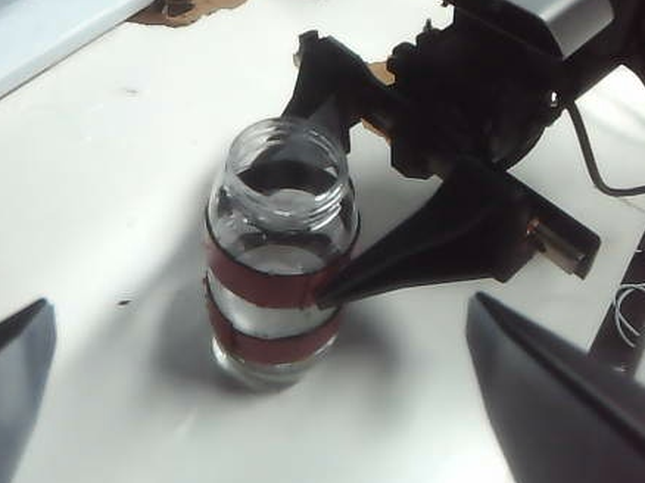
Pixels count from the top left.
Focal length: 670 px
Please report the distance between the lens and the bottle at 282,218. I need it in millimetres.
Around 234 mm.

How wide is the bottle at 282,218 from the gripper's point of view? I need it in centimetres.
Around 5.3 cm.

